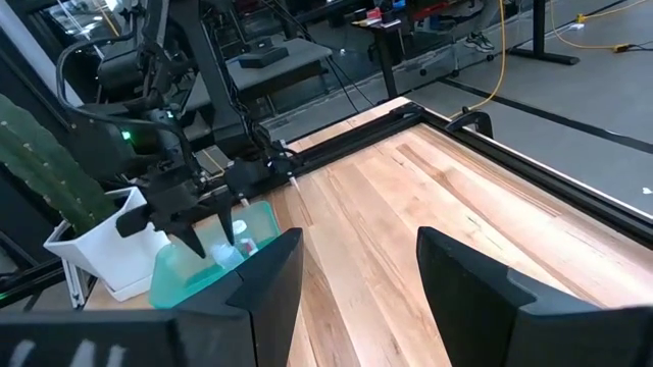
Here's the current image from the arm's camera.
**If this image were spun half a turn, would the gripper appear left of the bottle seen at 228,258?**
yes

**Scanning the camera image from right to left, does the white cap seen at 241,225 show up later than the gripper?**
yes

